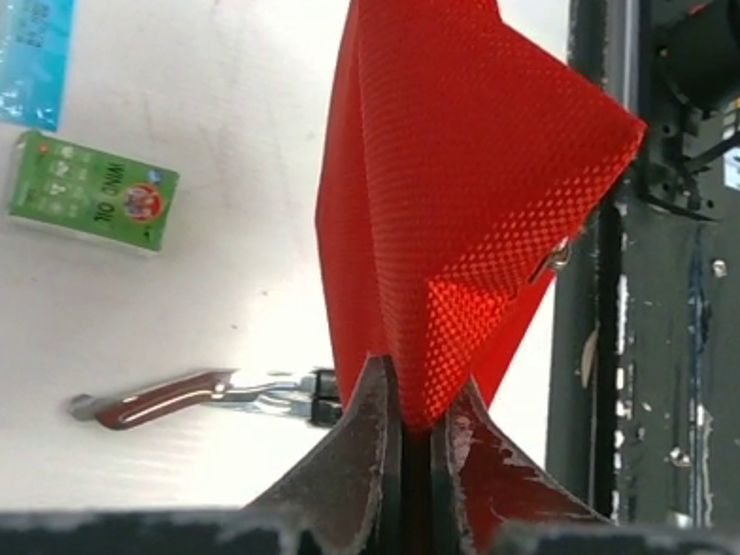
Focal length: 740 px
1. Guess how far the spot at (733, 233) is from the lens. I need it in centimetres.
The camera is 47.2 cm from the spot at (733, 233).
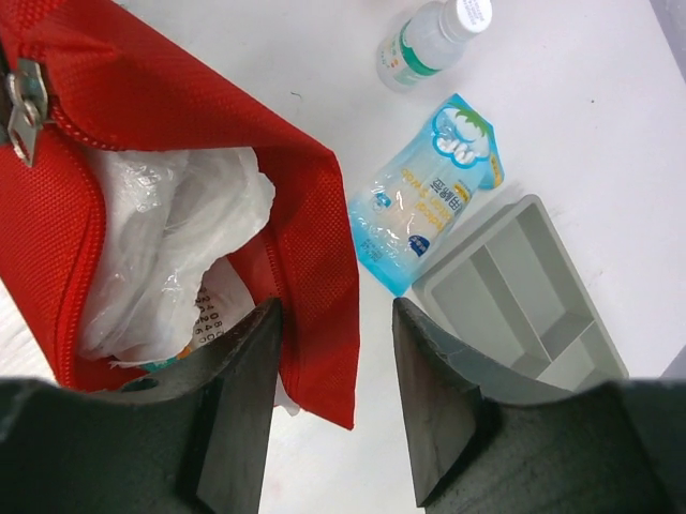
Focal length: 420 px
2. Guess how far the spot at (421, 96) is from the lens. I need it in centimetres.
The camera is 36.6 cm from the spot at (421, 96).
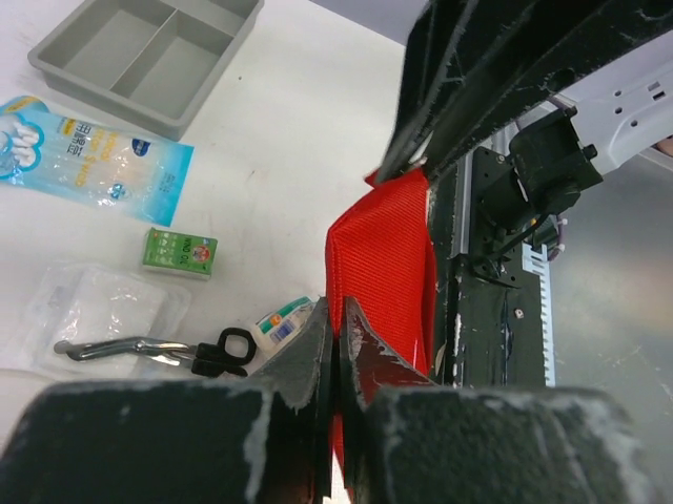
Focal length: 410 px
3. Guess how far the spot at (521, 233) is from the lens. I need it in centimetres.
The camera is 49.0 cm from the spot at (521, 233).
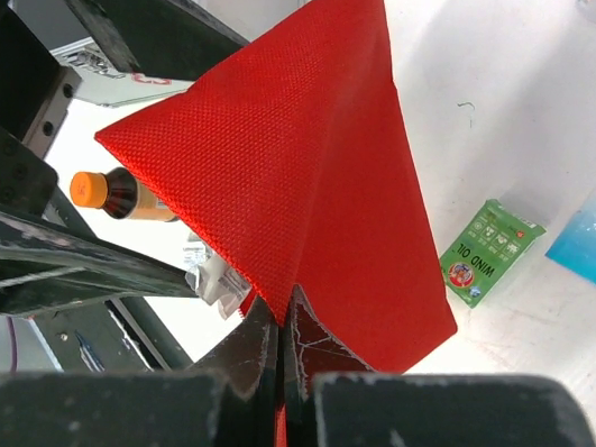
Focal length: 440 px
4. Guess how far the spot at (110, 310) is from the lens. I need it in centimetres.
The camera is 46.5 cm from the spot at (110, 310).
